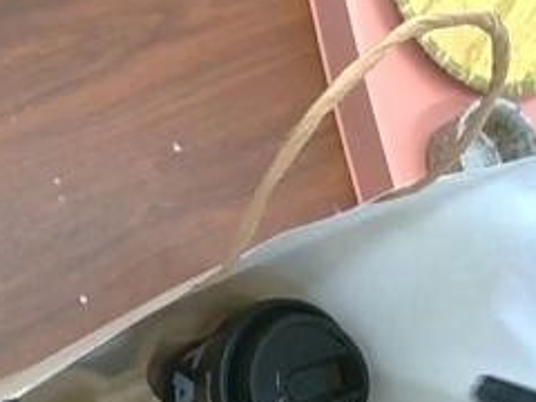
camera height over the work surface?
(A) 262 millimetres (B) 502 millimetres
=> (B)
